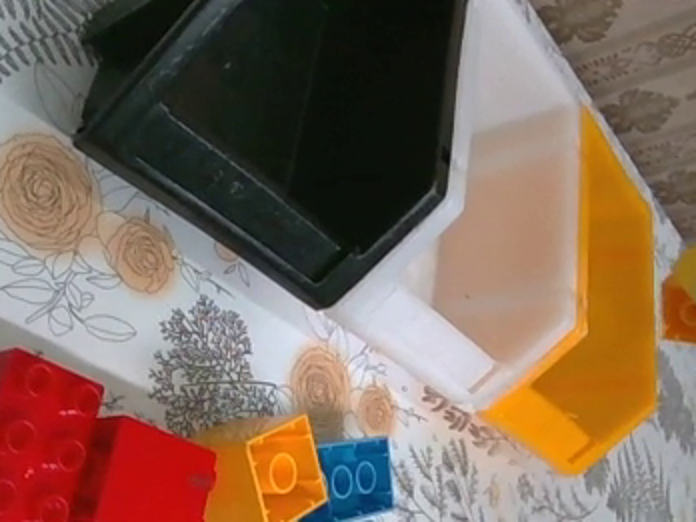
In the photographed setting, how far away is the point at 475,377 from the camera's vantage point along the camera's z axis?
14.64 inches

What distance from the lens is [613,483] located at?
0.59 meters

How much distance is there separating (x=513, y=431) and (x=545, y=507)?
11.2cm

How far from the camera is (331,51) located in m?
0.38

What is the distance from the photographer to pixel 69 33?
10.60 inches

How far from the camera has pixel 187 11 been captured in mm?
224

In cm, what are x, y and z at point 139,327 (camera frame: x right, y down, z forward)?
(-7.3, 2.3, 26.9)

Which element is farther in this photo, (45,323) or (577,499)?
(577,499)

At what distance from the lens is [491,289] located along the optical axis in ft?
1.34

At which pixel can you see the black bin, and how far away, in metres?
[299, 39], 0.371 metres

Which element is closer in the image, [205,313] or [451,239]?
[205,313]

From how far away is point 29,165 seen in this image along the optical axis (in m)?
0.25

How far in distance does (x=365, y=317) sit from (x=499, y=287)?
11.5 centimetres

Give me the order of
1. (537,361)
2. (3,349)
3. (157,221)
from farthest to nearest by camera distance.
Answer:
(537,361), (157,221), (3,349)

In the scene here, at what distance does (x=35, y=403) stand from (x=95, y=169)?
0.296 feet

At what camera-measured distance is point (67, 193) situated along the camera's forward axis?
0.841ft

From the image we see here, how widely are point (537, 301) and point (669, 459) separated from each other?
41.7cm

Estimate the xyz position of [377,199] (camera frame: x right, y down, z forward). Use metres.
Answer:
(0.011, -0.024, 0.309)
